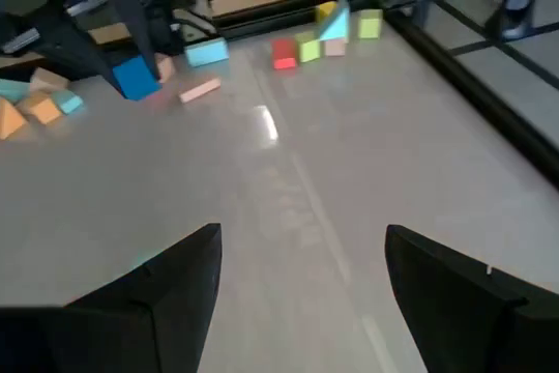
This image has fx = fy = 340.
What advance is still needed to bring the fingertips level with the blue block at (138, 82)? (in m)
0.221 m
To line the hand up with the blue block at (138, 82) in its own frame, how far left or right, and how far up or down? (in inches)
left by 5.1 in and up by 1.4 in
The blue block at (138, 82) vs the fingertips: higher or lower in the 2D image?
higher
